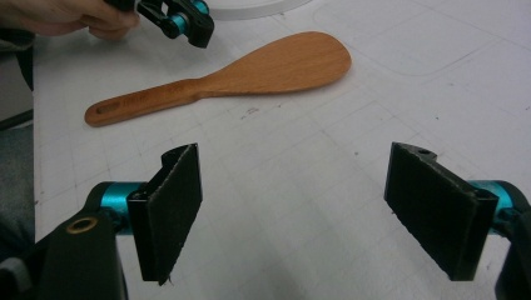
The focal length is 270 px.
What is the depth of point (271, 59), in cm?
23.6
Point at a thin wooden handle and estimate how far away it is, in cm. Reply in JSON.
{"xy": [120, 109], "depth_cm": 21.8}
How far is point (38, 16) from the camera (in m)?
0.238
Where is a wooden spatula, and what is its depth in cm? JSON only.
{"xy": [303, 61], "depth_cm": 22.7}
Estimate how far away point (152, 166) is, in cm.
18.9
